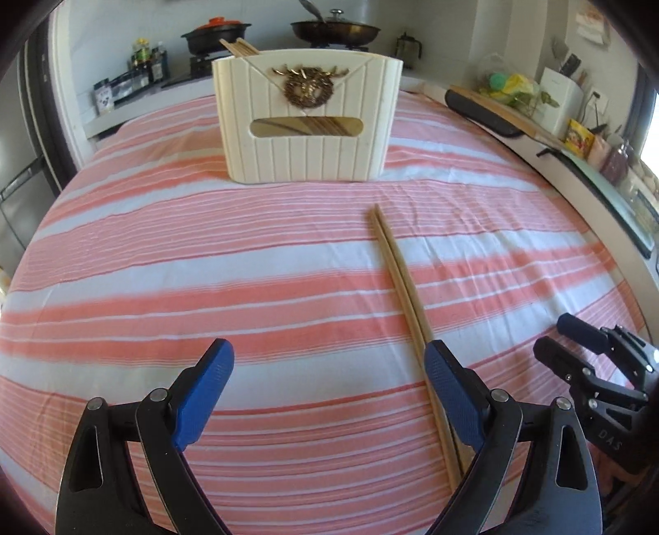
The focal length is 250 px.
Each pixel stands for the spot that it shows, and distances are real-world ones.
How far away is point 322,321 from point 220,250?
92 mm

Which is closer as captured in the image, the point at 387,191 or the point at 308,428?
the point at 308,428

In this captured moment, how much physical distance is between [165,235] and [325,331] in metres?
0.154

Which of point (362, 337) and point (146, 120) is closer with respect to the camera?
point (362, 337)

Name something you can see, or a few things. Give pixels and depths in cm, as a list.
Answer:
- striped tablecloth (206, 264): 16.6 cm
- cream utensil box (307, 119): 18.5 cm

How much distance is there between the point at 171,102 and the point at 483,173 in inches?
28.04

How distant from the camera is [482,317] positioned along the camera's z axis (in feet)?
0.495

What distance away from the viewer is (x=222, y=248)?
17.5 cm

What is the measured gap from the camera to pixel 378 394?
0.392 feet

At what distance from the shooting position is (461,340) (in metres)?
0.140

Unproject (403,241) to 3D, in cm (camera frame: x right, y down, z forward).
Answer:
(5.9, -2.4, 19.1)

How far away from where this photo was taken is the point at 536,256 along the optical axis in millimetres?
193

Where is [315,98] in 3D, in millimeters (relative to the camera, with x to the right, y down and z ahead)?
(-9, -137, 167)

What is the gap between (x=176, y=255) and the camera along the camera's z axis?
0.552 feet

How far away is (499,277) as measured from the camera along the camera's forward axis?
0.175 meters

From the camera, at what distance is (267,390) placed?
0.388 feet

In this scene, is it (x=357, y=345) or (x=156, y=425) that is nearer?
(x=156, y=425)

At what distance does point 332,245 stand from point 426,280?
0.071 m
